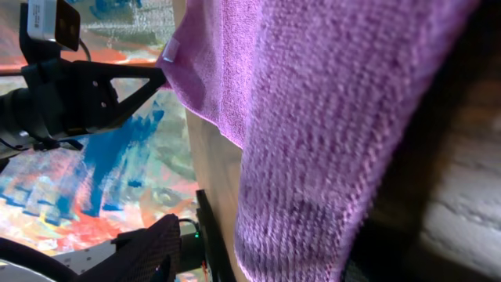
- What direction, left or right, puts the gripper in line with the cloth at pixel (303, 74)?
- Right.
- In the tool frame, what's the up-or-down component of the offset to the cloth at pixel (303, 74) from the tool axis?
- Up 5.9 centimetres.
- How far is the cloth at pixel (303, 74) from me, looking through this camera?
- 6.6 centimetres.
